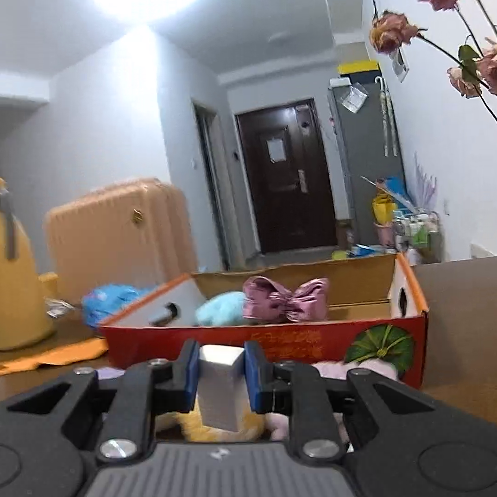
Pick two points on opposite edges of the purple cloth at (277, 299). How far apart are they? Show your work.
Actual size ~ 9.8 cm
Opposite edges: (245, 298), (326, 301)
Apparent size = sqrt((326 - 245)**2 + (301 - 298)**2) = 81 px
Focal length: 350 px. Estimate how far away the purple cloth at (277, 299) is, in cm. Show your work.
Distance from the camera = focal length * actual size / apparent size = 350 * 9.8 / 81 = 42.3 cm
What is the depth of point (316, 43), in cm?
343.1
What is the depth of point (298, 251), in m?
4.596
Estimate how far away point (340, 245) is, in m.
4.427
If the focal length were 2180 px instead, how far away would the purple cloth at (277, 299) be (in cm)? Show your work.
Distance from the camera = focal length * actual size / apparent size = 2180 * 9.8 / 81 = 263.8 cm
